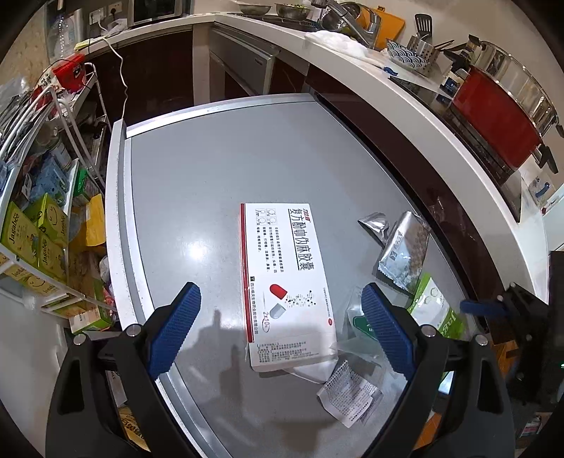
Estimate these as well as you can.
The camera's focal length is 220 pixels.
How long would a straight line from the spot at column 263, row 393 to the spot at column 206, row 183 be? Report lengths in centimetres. 22.6 cm
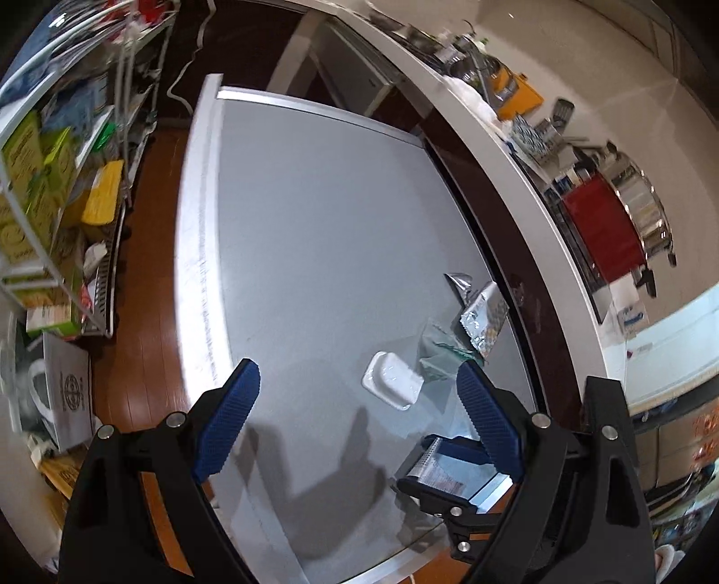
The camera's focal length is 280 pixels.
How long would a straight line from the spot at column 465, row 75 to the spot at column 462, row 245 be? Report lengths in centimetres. 93.9 cm
